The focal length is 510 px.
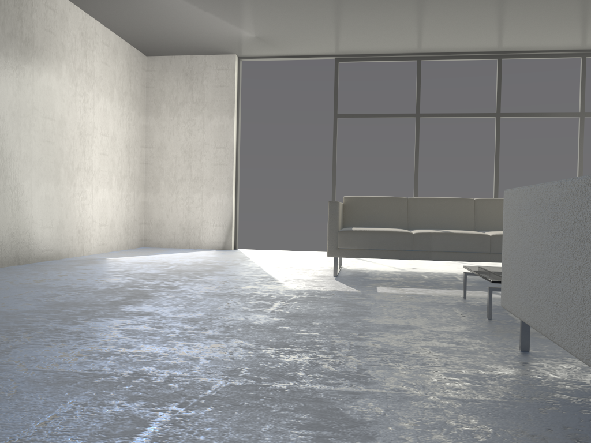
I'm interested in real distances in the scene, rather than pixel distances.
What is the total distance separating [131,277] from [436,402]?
9.31 ft

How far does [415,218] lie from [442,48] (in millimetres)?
2701

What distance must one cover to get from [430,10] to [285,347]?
425 cm

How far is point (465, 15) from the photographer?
16.8ft

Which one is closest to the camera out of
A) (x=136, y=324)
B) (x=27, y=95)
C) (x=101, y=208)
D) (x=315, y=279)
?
(x=136, y=324)

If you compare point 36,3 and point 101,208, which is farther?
point 101,208

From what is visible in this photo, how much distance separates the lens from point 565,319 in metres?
1.29

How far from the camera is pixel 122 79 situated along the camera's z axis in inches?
238

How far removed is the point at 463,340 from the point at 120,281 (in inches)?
92.4

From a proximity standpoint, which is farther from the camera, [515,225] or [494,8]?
[494,8]

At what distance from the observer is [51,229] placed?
15.6 ft

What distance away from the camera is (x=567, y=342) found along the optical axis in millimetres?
1271

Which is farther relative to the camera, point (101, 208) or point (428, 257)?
point (101, 208)

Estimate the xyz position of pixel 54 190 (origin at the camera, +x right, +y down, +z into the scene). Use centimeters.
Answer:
(-225, -29, 479)

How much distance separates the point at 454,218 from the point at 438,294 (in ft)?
4.63

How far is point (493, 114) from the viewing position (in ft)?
20.5

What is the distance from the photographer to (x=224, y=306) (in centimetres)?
266

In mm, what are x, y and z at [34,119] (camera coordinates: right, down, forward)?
(-2283, -896, 4474)

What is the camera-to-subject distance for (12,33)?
418cm

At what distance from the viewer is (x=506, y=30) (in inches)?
216

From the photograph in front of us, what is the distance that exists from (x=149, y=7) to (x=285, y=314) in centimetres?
392

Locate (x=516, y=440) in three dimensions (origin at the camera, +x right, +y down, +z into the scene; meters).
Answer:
(0.49, 0.48, 1.12)

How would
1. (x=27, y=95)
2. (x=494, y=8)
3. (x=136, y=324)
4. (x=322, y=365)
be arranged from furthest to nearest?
(x=494, y=8)
(x=27, y=95)
(x=136, y=324)
(x=322, y=365)
